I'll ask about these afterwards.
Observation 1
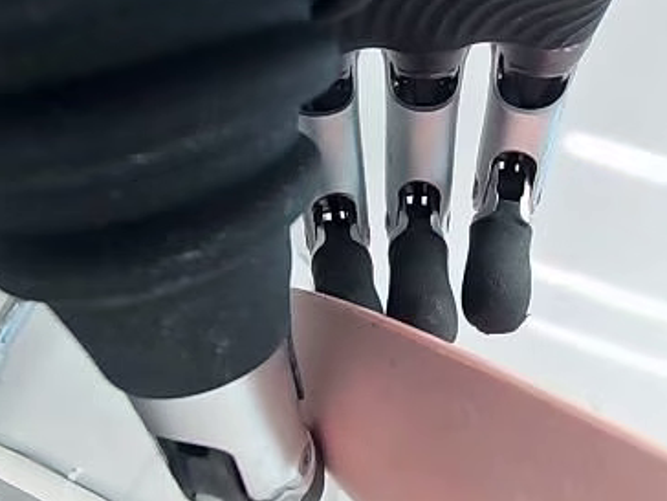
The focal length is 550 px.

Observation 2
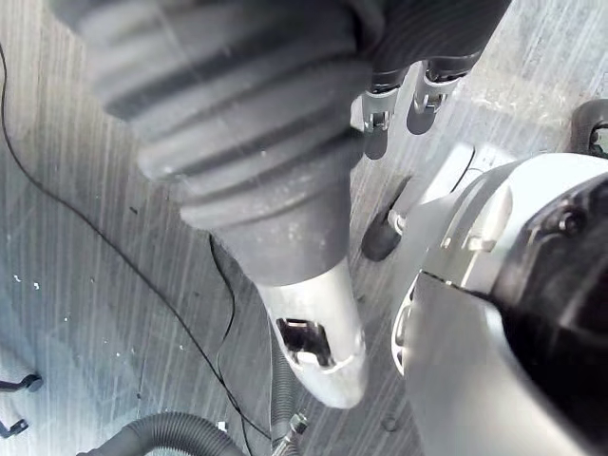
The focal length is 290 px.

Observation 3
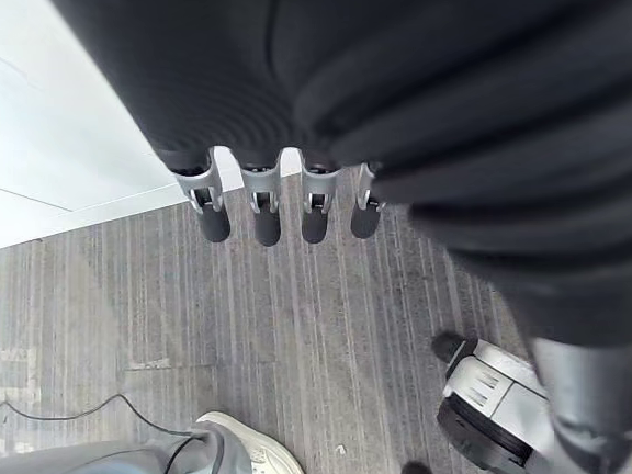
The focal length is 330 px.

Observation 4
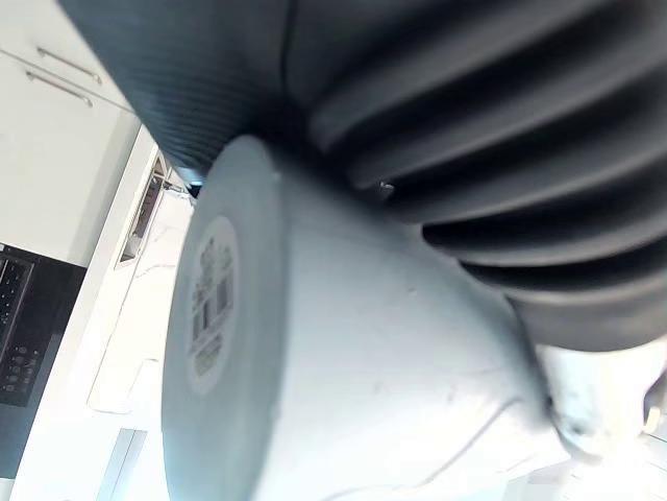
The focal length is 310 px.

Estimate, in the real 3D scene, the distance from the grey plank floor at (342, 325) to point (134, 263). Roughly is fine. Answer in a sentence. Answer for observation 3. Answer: The estimated distance from point (134, 263) to the grey plank floor at (342, 325) is 554 mm.
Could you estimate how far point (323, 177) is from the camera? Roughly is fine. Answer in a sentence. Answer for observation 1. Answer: Point (323, 177) appears at a camera distance of 151 mm.
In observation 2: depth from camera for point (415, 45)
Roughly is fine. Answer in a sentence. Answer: Point (415, 45) is at a depth of 64 mm.
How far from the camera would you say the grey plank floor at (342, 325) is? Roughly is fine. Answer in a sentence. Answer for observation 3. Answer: Relative to the camera, the grey plank floor at (342, 325) sits at a depth of 632 mm.
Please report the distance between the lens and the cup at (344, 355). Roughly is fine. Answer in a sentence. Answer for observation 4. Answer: The cup at (344, 355) is at a depth of 57 mm.
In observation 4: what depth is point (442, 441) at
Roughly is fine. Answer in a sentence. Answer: The range from the camera to point (442, 441) is 70 mm.
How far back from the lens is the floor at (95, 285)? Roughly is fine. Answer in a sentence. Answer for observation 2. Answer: The image puts the floor at (95, 285) at a depth of 825 mm.
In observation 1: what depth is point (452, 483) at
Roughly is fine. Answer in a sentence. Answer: Point (452, 483) has a depth from the camera of 85 mm.
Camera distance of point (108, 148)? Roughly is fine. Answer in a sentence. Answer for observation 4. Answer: As far as I can tell, point (108, 148) is 786 mm from the camera.
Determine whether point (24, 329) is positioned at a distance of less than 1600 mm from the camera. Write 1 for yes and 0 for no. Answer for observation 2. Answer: 1
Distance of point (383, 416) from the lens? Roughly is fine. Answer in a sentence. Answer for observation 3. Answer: As far as I can tell, point (383, 416) is 584 mm from the camera.
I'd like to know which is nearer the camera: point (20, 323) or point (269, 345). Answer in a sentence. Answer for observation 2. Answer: Of point (20, 323) and point (269, 345), the camera is closer to point (269, 345).
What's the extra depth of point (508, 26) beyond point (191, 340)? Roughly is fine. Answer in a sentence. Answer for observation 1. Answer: Point (508, 26) sits deeper in the scene than point (191, 340), by 32 mm.
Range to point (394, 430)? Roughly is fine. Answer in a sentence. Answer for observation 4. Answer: The z-distance from the camera to point (394, 430) is 63 mm.
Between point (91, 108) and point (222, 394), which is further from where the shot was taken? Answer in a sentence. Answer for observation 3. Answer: Of the pair point (222, 394) and point (91, 108), the one farther out is point (222, 394).
